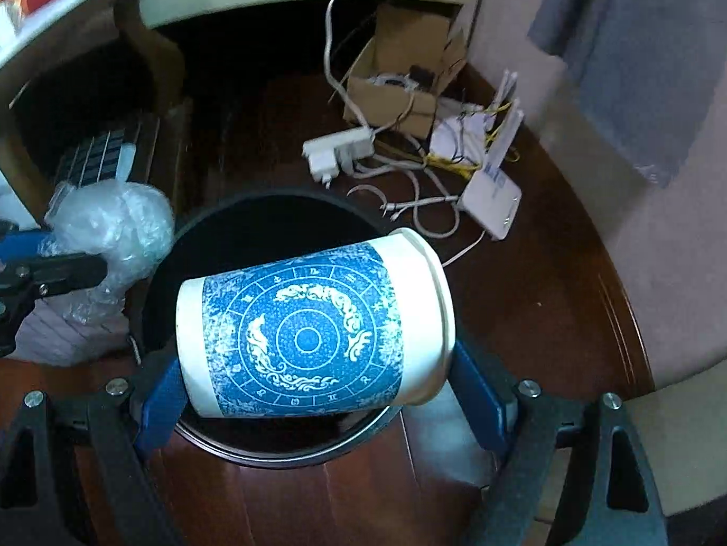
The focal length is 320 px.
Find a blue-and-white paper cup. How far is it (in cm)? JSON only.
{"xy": [312, 337], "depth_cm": 8.8}
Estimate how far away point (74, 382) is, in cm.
40.1
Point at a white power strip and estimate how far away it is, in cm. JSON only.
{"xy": [339, 145], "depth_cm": 59.6}
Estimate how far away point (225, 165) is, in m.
0.653
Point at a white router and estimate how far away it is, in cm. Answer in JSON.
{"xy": [489, 203], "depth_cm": 54.3}
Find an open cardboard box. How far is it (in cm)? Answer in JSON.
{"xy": [402, 78], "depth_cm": 74.6}
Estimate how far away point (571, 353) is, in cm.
41.6
